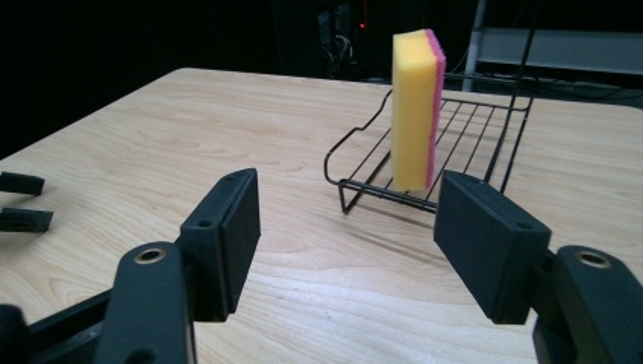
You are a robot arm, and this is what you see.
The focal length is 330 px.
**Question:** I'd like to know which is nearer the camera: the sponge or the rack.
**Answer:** the sponge

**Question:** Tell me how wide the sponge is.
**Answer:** ~3.1 cm

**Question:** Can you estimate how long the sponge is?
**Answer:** ~12.3 cm

